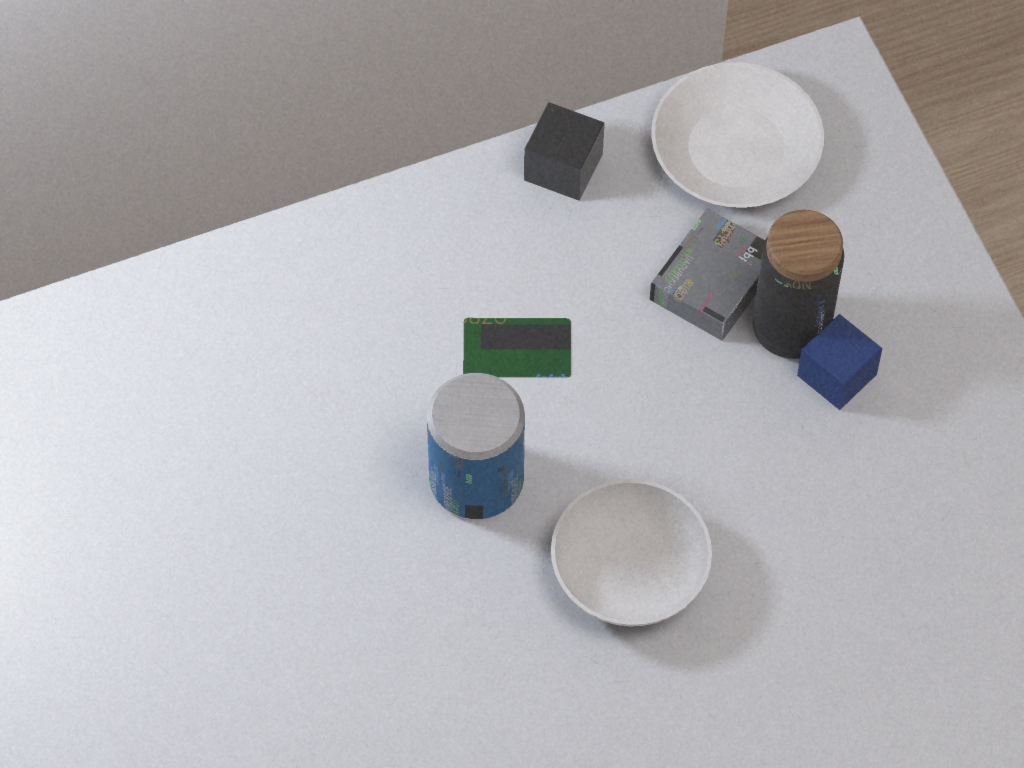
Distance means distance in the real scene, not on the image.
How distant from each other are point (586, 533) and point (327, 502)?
204 millimetres

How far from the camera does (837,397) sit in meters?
2.57

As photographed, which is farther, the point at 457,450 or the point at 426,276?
the point at 426,276

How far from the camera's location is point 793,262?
8.182ft

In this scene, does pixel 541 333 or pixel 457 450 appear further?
pixel 541 333

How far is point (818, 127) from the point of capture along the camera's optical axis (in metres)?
2.69

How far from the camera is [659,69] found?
322.1 centimetres

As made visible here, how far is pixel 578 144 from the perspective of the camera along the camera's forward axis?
264.6 cm

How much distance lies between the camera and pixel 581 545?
2520 mm

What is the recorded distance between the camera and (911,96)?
12.088 ft

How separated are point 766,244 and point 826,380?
0.12 m

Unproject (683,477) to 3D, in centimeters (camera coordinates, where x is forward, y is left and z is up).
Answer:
(255.7, -13.4, -7.3)

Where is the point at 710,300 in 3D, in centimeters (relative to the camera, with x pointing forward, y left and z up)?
(260.2, -15.8, 6.6)

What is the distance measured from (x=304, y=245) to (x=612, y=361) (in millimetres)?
271

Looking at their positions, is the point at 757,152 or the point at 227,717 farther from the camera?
the point at 757,152

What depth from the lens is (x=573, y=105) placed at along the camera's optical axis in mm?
3217

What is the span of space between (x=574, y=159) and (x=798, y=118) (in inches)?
7.88

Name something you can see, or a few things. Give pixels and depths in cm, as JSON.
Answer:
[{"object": "jar", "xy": [797, 281], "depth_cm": 250.4}, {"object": "can", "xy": [476, 445], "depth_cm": 244.6}]
